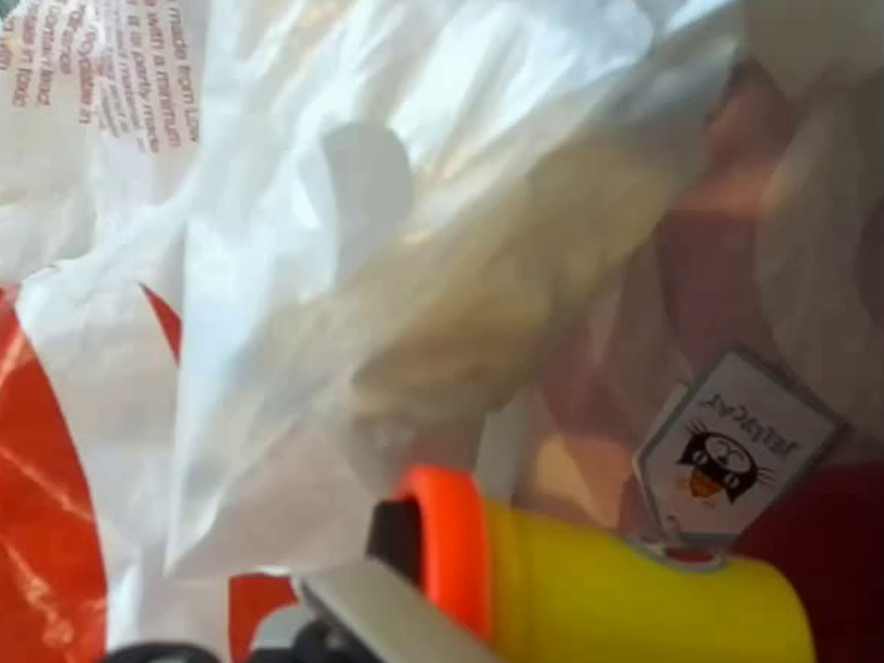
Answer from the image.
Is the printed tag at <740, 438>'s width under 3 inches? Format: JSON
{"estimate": true}

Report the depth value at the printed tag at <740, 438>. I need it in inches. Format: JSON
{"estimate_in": 10.1}

